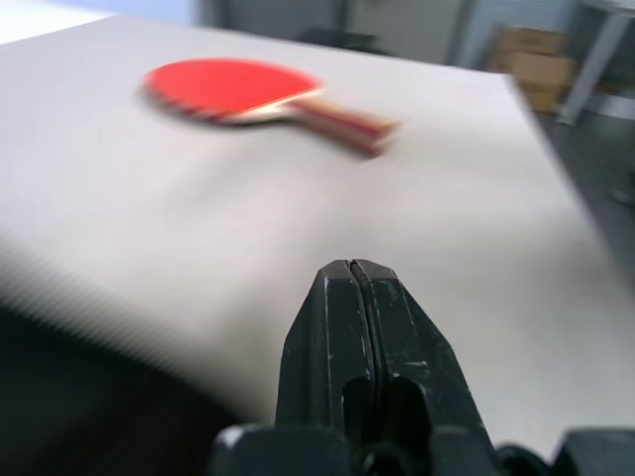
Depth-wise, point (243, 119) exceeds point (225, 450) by 11.8 inches.
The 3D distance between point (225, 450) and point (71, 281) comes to 7.4 inches.
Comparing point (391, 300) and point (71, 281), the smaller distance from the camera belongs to point (391, 300).
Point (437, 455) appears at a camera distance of 2.1 inches.
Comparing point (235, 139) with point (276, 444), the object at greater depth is point (235, 139).
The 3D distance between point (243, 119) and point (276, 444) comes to 13.2 inches.
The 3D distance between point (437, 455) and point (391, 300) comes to 1.1 inches.
